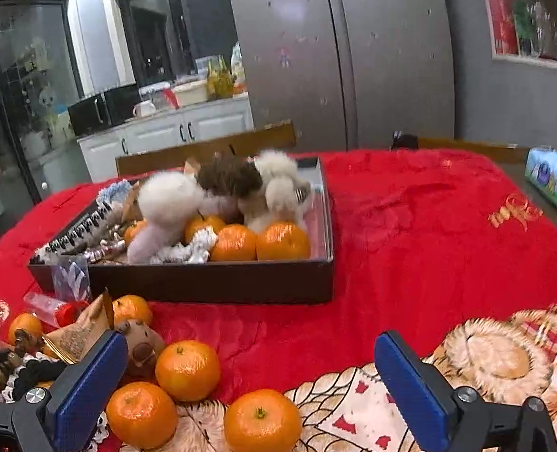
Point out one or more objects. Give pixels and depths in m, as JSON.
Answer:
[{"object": "tangerine", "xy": [261, 425], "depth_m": 0.109}]

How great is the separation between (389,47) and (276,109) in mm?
550

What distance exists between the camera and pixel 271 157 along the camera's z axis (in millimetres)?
267

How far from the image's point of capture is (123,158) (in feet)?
2.28

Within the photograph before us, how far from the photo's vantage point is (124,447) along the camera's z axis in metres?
0.11

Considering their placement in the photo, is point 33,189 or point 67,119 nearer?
point 33,189

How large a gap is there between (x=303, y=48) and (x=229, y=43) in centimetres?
97.5

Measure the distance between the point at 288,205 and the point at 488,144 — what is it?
60.1 centimetres

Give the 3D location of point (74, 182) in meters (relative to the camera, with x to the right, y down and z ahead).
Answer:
(-1.514, -0.357, 1.802)

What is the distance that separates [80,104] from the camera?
1532mm

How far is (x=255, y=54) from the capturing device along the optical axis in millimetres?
1044

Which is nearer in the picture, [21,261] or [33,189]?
[21,261]

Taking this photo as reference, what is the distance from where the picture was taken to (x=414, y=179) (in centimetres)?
36.3

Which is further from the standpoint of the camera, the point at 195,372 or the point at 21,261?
the point at 21,261

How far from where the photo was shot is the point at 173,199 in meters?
0.24

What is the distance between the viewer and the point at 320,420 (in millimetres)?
129

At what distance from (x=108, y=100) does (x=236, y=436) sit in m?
2.00

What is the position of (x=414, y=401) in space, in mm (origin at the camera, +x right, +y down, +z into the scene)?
(44, 53, 72)
